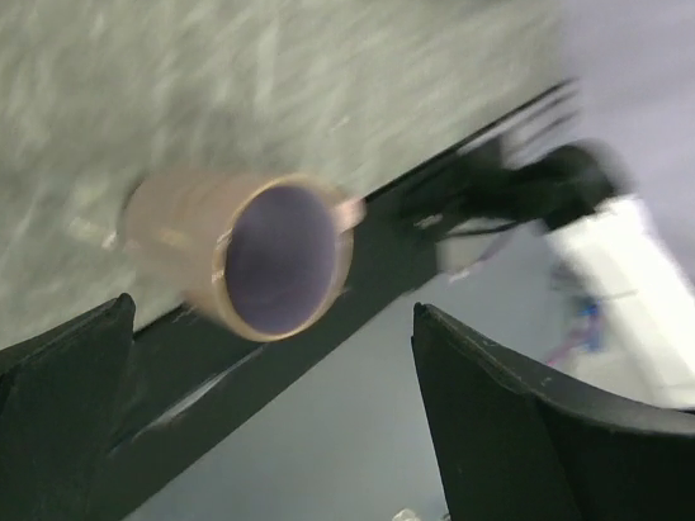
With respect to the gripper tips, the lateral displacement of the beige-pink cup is two centimetres to the left.
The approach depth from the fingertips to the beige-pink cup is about twelve centimetres.
